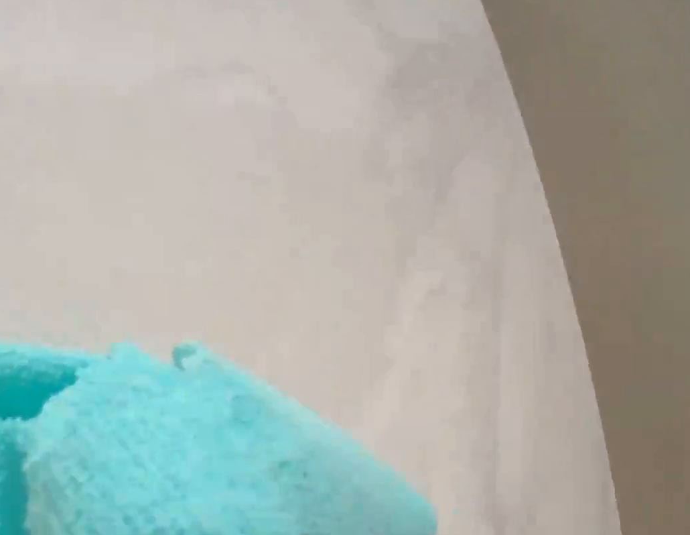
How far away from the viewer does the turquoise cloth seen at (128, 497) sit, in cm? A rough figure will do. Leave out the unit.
8
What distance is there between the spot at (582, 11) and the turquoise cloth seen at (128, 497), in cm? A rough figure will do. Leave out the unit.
90
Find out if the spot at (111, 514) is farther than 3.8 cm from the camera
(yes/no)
yes
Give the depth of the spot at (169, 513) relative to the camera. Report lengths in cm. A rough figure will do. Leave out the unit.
8
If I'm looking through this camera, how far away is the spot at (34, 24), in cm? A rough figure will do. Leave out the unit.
21
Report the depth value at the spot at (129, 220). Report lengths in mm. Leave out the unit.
214
